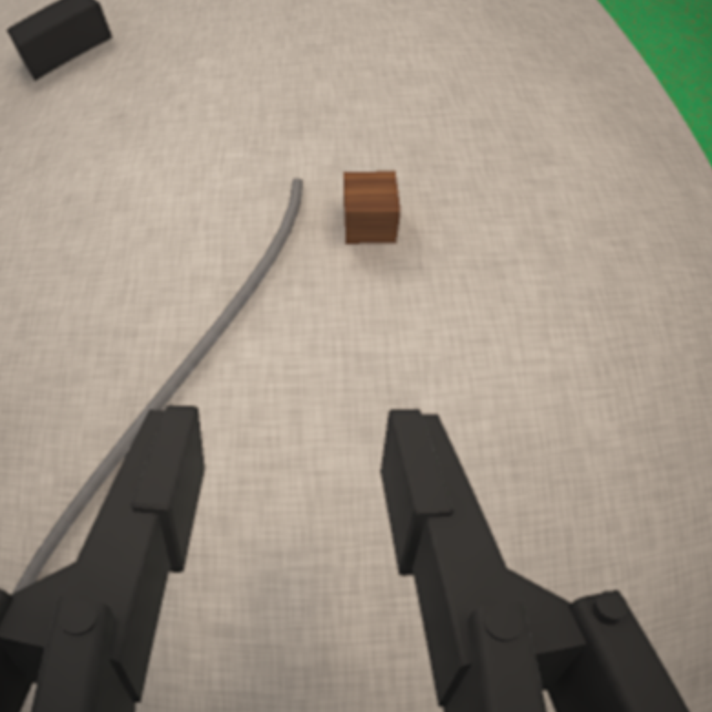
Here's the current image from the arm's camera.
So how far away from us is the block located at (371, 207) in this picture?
I'd say 20.5 cm.
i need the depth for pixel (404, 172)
Roughly 24.2 cm.
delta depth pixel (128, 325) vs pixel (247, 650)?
Pixel (128, 325) is 4.8 cm farther back.
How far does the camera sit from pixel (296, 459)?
Its depth is about 18.7 cm.
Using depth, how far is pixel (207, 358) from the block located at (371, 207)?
roughly 9.0 cm
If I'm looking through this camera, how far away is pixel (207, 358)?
The camera is 20.1 cm from pixel (207, 358).
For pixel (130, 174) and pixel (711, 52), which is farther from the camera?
It's pixel (711, 52).
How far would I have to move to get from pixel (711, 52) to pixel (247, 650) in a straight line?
Looks like 239.6 cm.
